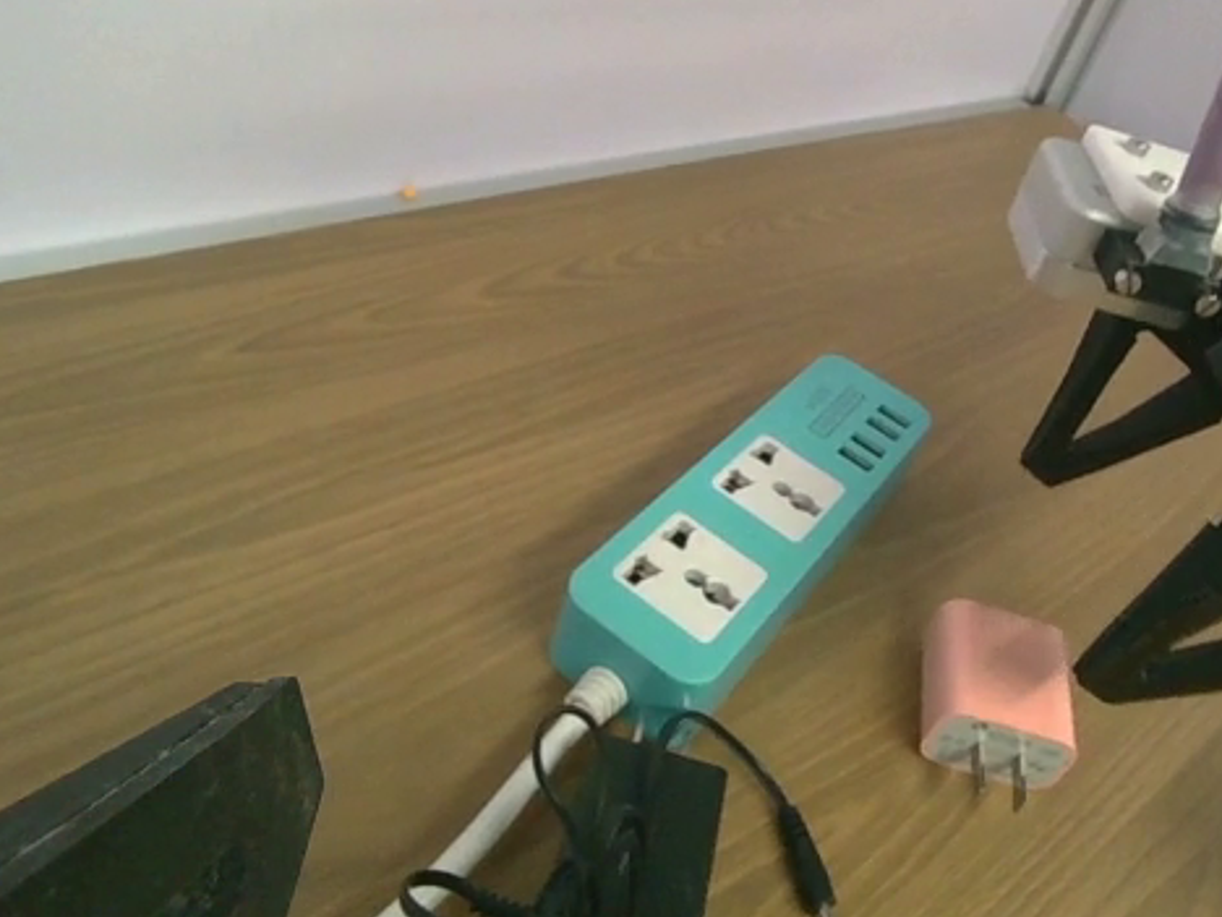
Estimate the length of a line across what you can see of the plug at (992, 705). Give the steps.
Physical size: about 4.3 cm
Opposite edges: (923, 705), (1071, 705)
Apparent size = 1071 - 923 = 148 px
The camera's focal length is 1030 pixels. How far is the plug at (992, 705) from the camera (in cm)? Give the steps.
Depth = focal length * physical size / apparent size = 1030 * 4.3 / 148 = 29.9 cm
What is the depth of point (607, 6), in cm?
47.5
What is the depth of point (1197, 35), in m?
0.720
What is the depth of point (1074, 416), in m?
0.323
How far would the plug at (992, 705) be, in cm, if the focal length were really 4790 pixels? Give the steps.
Depth = focal length * physical size / apparent size = 4790 * 4.3 / 148 = 139.2 cm
